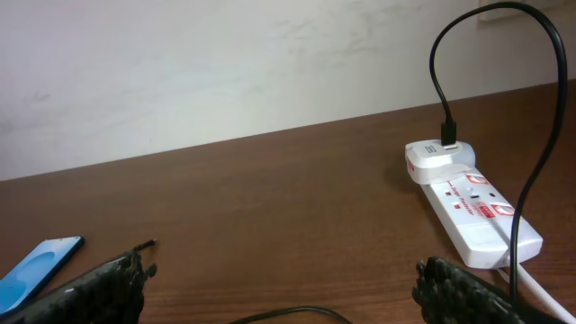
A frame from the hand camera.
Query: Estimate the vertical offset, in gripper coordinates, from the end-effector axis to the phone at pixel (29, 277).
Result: down 22.0 centimetres
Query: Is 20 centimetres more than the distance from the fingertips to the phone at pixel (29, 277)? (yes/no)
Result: no
